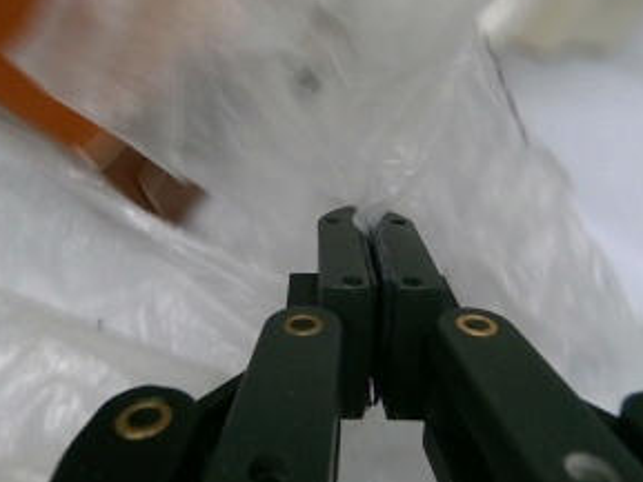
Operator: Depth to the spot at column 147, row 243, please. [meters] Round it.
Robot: 0.13 meters.
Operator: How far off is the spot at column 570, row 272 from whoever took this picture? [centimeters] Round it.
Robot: 12 centimeters.
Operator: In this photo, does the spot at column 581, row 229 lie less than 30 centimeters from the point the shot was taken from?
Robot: Yes.
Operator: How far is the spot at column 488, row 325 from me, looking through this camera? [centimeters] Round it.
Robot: 7 centimeters.
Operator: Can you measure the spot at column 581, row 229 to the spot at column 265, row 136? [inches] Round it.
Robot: 4 inches.
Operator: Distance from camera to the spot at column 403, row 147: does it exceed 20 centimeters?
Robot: No.
